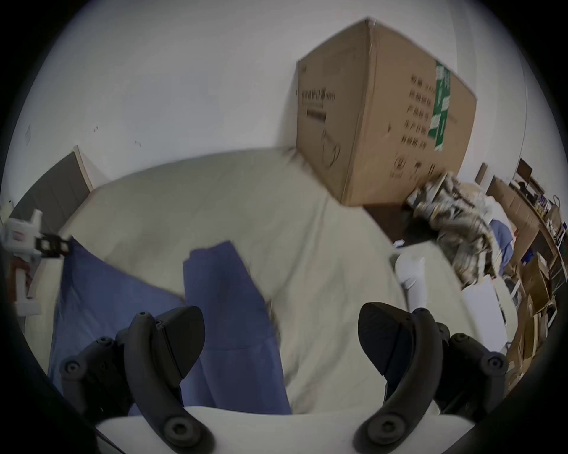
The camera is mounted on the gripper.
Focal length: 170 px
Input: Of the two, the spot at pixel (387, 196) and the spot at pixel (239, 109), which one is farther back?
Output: The spot at pixel (239, 109)
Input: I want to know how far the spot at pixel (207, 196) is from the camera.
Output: Approximately 18 in
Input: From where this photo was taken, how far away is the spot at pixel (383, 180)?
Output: Approximately 15 in
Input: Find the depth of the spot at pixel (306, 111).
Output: Approximately 24 in
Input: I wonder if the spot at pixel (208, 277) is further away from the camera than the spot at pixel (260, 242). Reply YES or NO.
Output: NO
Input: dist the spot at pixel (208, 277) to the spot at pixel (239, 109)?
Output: Approximately 32 in
